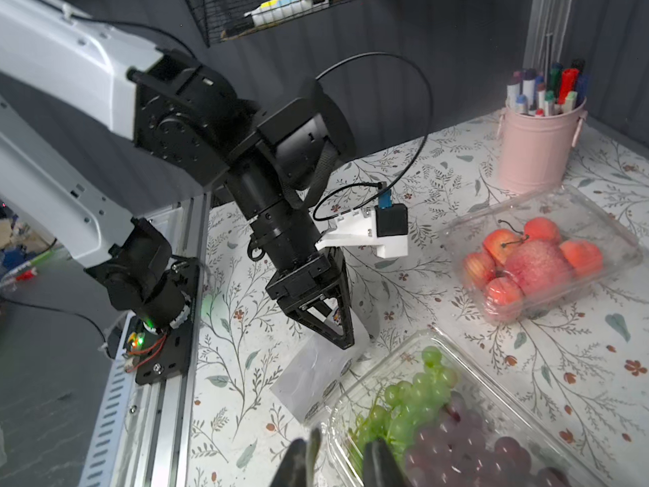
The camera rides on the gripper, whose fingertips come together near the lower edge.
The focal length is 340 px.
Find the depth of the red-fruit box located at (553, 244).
15.8 inches
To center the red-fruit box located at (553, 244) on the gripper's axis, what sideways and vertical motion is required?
9.9 inches to the right, 2.7 inches down
